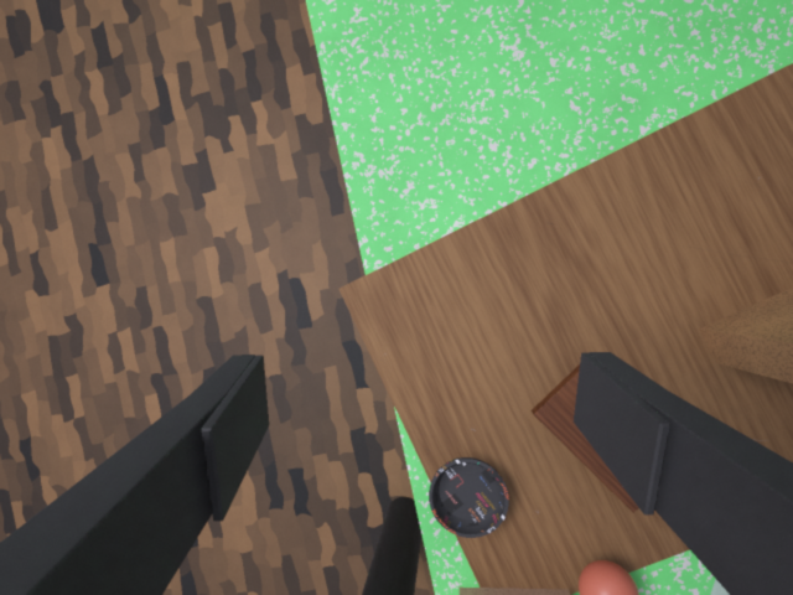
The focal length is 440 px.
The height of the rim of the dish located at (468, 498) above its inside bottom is 0.5 inches.
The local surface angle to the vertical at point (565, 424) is 90 degrees.
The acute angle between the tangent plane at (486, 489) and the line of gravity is 90 degrees.
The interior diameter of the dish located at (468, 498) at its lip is 2.3 inches.
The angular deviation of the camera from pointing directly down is 7 degrees.
